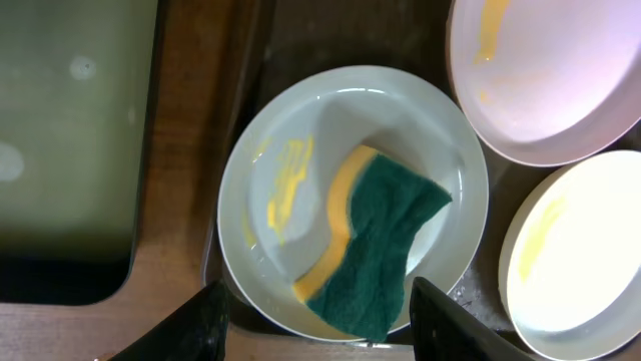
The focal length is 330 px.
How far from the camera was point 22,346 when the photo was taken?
0.669 ft

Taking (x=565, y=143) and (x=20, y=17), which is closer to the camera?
(x=20, y=17)

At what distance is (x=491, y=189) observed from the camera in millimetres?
258

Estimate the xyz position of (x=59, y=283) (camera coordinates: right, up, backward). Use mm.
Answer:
(-163, -64, -201)

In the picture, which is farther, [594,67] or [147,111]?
[594,67]

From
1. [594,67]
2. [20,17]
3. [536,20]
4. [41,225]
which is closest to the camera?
[20,17]

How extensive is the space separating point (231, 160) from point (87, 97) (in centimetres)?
8.8

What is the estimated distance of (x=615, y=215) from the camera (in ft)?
0.956

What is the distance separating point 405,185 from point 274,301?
0.399 feet

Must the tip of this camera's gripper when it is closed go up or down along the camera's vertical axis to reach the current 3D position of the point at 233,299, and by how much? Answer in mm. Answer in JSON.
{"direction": "down", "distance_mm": 49}

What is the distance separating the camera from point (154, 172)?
0.663 feet

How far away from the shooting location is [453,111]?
23.2 cm

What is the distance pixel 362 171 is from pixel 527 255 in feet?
0.594

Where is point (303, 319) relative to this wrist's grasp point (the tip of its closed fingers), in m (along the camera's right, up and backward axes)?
(-0.011, -0.065, -0.138)

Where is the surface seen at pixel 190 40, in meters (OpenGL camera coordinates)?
(-0.078, 0.084, -0.193)

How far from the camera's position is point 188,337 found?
6.8 centimetres

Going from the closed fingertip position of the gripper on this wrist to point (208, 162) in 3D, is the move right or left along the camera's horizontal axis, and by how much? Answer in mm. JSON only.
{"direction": "left", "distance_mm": 71}

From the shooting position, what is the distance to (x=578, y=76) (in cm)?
25.2

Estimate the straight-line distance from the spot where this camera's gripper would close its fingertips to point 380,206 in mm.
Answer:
116

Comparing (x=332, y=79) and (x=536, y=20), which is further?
(x=536, y=20)

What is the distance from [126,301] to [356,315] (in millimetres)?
151

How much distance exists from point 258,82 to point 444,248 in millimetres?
185

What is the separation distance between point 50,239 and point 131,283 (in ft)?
0.175

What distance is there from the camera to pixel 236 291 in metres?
0.226

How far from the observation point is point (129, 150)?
19.5cm

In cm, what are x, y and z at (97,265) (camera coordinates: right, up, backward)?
(-14.1, -5.3, -20.4)

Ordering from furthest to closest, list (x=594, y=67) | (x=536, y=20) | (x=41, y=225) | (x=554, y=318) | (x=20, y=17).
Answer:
(x=554, y=318)
(x=594, y=67)
(x=536, y=20)
(x=41, y=225)
(x=20, y=17)
